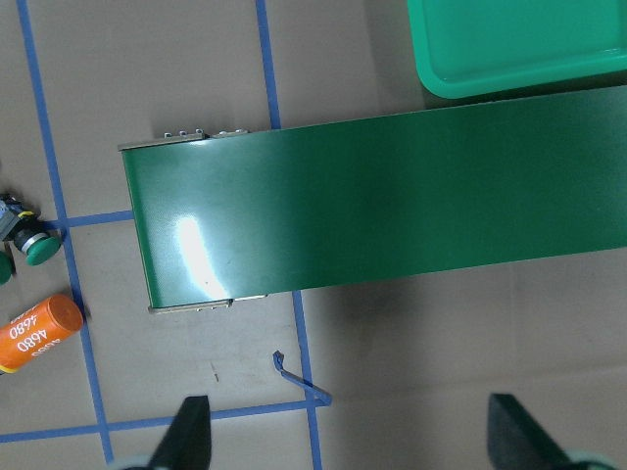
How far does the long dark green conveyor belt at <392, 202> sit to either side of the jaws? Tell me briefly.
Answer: Close to 57 mm right.
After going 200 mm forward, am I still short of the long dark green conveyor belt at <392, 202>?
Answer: Yes
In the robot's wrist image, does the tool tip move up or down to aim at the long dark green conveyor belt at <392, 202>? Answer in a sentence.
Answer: Move up in the image.
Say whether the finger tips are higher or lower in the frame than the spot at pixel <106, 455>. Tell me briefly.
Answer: The finger tips are higher in the frame.
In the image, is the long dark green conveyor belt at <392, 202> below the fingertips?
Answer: No.
